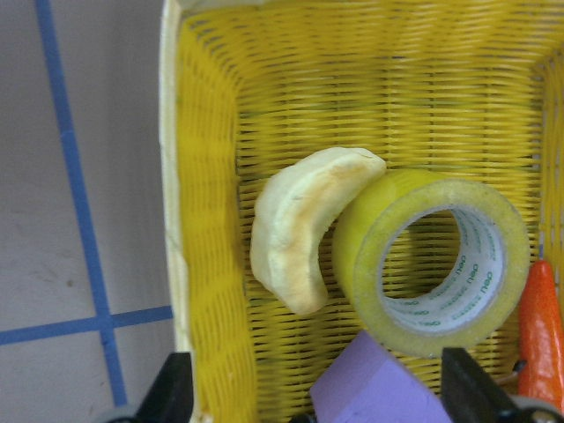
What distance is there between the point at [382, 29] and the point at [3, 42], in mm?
247 millimetres
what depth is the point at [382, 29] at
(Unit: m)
0.250 metres
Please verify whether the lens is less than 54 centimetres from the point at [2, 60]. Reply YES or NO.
YES
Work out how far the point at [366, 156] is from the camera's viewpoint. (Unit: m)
0.265 metres
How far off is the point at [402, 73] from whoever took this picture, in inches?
11.1 inches
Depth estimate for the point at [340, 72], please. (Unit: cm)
28.0 centimetres
